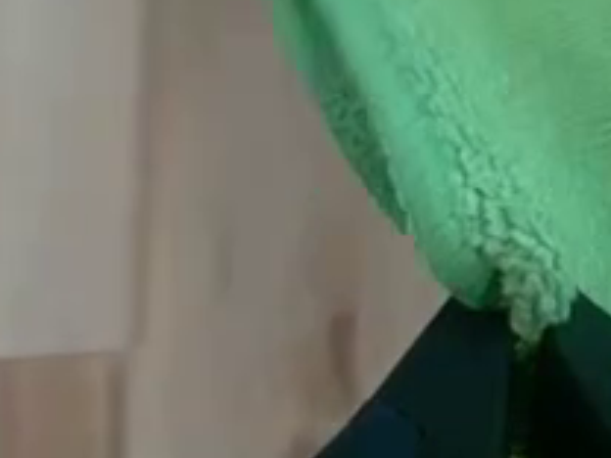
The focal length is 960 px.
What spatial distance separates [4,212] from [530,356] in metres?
0.153

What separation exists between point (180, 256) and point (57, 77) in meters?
0.057

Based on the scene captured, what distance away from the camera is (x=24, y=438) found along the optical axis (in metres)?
0.198

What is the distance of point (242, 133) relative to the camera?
0.180m

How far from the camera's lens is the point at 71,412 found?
0.192 metres

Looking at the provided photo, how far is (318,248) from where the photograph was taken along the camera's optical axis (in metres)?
0.166

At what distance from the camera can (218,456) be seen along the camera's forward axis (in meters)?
0.171

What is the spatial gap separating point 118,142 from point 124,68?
0.016m

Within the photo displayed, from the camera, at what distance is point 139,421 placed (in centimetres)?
18.2

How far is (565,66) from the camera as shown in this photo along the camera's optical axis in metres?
0.131

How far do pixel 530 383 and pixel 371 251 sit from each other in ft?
0.238

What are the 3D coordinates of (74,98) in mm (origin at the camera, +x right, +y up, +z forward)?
(-48, 28, 208)

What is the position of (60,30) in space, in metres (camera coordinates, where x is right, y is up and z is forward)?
(-0.053, 0.044, 0.215)

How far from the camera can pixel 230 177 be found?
180 mm

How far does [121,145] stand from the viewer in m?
0.198

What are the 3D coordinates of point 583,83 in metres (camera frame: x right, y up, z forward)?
(0.039, 0.020, 0.130)
